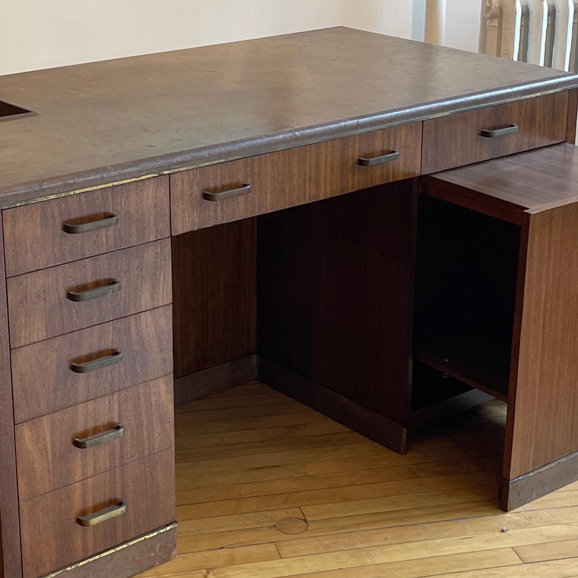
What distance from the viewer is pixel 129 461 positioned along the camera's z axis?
6.74 feet

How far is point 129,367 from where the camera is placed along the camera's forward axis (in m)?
2.00

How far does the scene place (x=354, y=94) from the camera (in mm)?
2333

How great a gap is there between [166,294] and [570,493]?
1023 millimetres

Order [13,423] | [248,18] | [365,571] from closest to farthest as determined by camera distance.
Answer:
[13,423] → [365,571] → [248,18]

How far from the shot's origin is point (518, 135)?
2.49m

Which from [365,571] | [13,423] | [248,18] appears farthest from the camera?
[248,18]

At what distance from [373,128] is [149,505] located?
2.71 ft

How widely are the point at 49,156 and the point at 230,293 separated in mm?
996

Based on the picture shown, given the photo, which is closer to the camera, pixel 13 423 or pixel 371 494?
pixel 13 423

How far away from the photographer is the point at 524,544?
2.29m

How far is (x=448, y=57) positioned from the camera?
2700 mm

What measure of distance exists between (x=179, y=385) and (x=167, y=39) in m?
1.47

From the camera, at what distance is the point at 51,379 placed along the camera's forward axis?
1.89 metres

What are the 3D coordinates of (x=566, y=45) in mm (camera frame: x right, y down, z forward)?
(918, -806, 3772)

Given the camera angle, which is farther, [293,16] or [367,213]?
[293,16]

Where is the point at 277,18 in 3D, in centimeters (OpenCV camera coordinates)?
(-4, -94, 390)

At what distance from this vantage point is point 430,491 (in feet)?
8.07

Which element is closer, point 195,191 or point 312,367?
point 195,191

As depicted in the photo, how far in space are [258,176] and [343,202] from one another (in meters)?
0.55

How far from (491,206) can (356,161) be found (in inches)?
10.9

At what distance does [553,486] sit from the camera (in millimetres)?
2459

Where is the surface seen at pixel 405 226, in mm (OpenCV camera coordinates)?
(245, -132, 2417)
